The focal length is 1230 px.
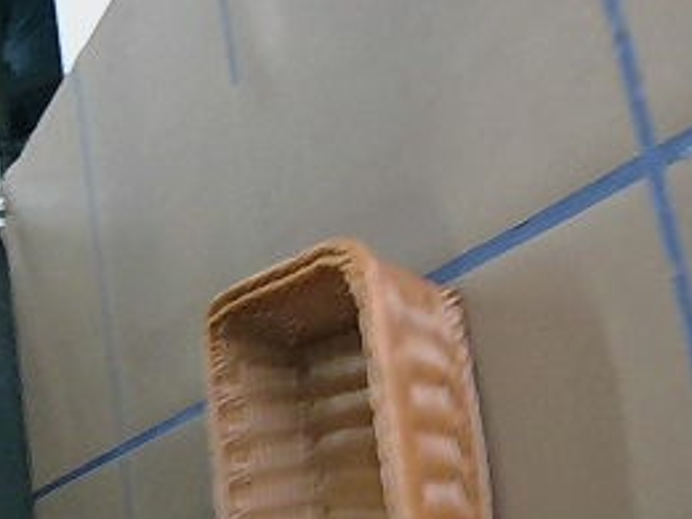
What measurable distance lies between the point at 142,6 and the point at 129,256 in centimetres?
23.3

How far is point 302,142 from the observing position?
0.80 m

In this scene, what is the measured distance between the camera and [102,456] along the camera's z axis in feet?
4.18

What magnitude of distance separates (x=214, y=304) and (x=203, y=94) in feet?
0.80

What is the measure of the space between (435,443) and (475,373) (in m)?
0.05

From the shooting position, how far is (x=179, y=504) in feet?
3.47

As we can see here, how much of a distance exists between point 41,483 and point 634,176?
3.840 ft

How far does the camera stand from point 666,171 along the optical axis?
496mm

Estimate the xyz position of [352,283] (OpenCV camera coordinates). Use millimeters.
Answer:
(3, 11, 591)

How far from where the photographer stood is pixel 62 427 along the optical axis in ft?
4.64

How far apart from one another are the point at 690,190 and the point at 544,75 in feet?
0.36

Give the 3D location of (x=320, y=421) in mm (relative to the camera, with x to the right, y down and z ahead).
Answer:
(-16, 102, 777)

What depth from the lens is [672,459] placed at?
50.5cm

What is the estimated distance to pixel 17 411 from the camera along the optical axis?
1.58 m

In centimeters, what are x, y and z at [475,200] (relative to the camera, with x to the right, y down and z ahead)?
(6.6, -3.0, 62.4)

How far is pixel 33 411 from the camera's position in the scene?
60.56 inches

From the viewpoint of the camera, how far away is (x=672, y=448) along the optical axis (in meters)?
0.51
